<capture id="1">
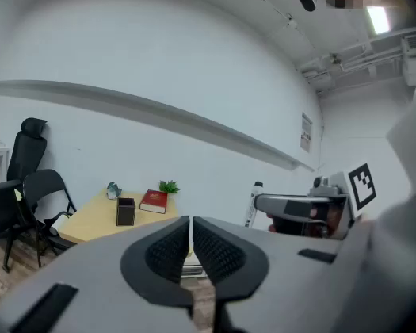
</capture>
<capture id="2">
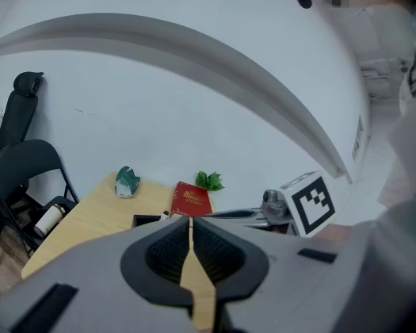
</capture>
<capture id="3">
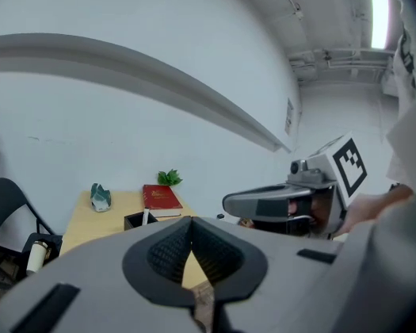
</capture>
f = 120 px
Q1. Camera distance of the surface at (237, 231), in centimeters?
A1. 7.7

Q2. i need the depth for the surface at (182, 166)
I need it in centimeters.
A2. 87.3

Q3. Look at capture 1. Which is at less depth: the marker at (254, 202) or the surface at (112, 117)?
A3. marker at (254, 202)

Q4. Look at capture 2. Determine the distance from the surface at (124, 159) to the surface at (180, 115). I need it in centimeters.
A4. 39.0

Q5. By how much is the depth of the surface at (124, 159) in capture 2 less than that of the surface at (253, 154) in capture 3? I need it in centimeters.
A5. 93.9

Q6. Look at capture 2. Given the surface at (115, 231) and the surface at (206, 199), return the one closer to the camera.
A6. surface at (115, 231)

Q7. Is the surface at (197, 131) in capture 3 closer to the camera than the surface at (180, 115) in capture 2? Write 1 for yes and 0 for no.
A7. 0

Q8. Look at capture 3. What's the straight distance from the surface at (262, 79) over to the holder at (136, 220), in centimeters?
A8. 154.3

